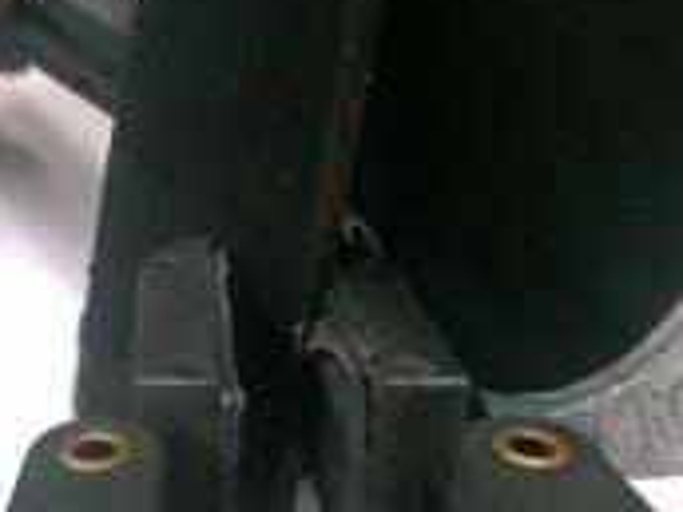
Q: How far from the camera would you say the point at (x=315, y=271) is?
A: 8.6 cm.
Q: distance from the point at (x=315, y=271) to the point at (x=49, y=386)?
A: 12.9 cm.
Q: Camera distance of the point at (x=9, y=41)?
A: 14.8 cm.
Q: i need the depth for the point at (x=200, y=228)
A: 9.8 cm.
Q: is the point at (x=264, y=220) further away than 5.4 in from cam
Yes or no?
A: No.
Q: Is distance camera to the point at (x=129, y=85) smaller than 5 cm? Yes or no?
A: No.
